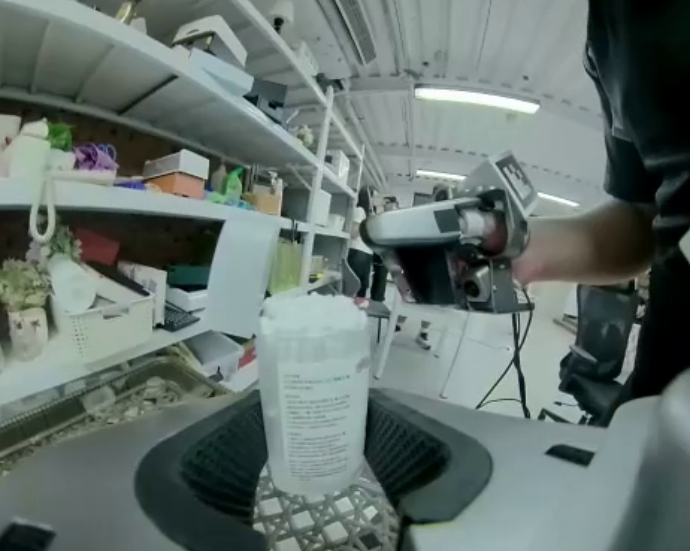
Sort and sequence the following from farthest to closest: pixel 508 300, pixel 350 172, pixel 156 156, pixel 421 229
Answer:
pixel 350 172
pixel 156 156
pixel 508 300
pixel 421 229

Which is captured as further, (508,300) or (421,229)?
(508,300)

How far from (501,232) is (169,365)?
59.7cm

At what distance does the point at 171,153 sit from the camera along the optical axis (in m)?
0.931

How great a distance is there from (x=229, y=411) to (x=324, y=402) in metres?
0.040

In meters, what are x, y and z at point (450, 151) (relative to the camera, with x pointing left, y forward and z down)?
(-1.964, 3.722, -2.249)

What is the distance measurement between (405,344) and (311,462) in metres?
2.399

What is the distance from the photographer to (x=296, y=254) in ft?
4.447

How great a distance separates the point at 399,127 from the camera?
322.8 centimetres

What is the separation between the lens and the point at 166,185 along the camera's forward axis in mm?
603

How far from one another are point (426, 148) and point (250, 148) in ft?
12.364

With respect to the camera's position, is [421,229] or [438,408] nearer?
[438,408]

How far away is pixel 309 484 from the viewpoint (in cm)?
8.4

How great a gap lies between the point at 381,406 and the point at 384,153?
15.278 ft

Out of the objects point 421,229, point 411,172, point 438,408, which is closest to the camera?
point 438,408

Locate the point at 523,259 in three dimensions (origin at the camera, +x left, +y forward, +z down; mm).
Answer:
(-172, 192, -16)

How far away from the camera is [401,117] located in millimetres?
2896

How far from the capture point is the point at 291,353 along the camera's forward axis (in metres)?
0.079

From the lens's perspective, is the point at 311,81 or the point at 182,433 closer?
the point at 182,433

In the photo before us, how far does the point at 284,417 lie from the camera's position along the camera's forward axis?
0.082 m

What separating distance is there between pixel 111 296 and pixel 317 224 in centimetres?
137.8

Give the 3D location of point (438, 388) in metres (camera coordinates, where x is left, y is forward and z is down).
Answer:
(-0.749, 1.628, 0.883)

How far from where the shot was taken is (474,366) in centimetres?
201.8
